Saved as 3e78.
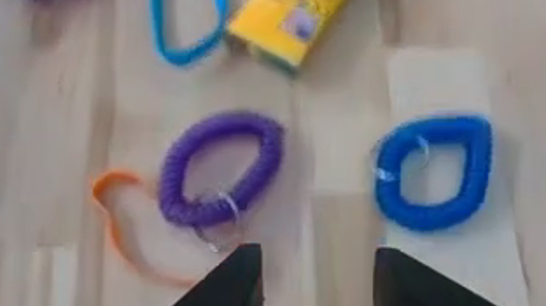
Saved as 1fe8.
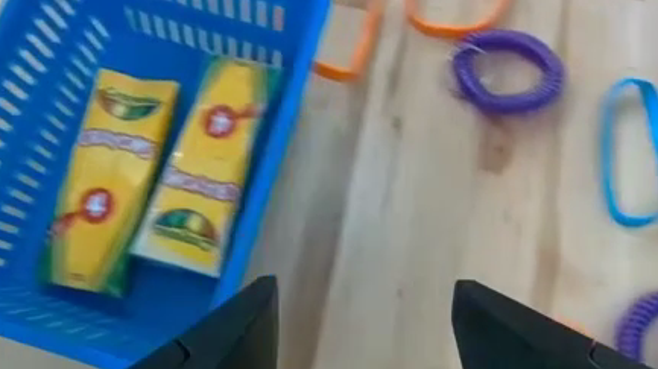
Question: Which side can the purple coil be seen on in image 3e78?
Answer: left

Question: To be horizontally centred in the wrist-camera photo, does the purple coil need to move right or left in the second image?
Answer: left

